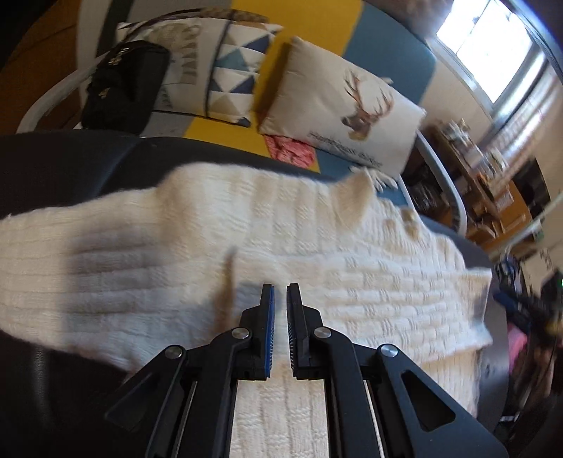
Guess how far the surface at (334, 244) is from the lens. No need to be exact. -> The depth is 19 centimetres.
Guess how far the surface at (430, 298) is from the lens. No need to be exact. -> The depth is 19 centimetres.
Guess how far the surface at (233, 94) is from the lens. No need to be exact. -> The depth is 47 centimetres.
Guess how far the surface at (299, 214) is from the lens. No need to be exact. -> The depth is 19 centimetres.
Guess how far the surface at (363, 367) is from the lens. No need to be exact. -> The depth is 6 centimetres.
Guess how far the surface at (230, 101) is from the lens. No need to be exact. -> The depth is 48 centimetres.
What's the distance to the surface at (327, 157) from the camera position? No need to be exact. -> It's roughly 61 centimetres from the lens.
